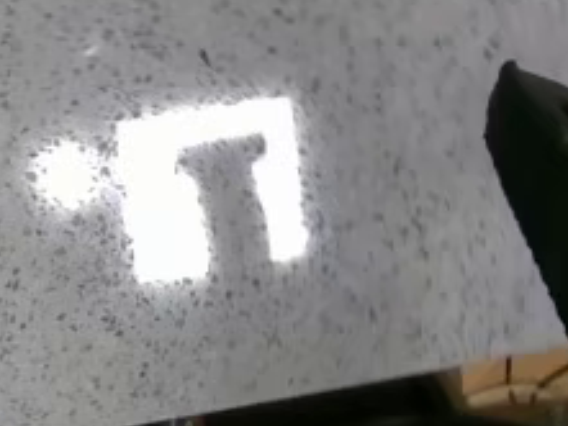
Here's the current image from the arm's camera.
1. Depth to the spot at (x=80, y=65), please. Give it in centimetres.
About 30 centimetres.
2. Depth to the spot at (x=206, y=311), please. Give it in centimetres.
About 35 centimetres.
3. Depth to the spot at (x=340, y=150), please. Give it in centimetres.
About 34 centimetres.
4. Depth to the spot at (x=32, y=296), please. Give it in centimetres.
About 33 centimetres.
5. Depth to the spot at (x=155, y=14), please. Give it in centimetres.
About 30 centimetres.
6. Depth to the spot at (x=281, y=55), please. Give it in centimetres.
About 32 centimetres.
